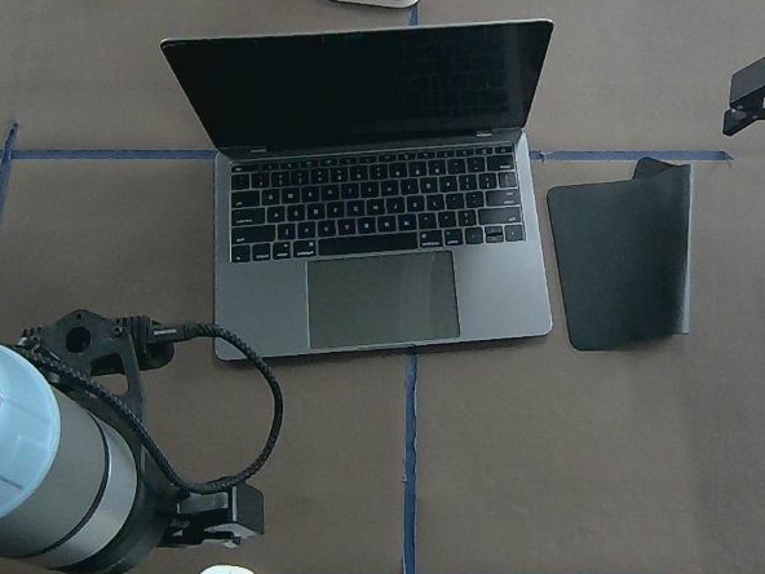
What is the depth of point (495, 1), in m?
0.970
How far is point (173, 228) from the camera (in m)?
0.867
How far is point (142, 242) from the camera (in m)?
0.863
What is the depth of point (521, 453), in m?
0.796
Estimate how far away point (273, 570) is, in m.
0.759
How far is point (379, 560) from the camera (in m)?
0.763
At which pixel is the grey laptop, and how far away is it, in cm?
(407, 158), 88.9 cm
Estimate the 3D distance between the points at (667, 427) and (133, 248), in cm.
52.2
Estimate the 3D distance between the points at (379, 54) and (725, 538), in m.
0.557
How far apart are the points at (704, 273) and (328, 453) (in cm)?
38.8
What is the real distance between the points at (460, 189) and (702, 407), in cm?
30.1
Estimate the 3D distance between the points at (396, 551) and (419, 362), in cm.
16.5
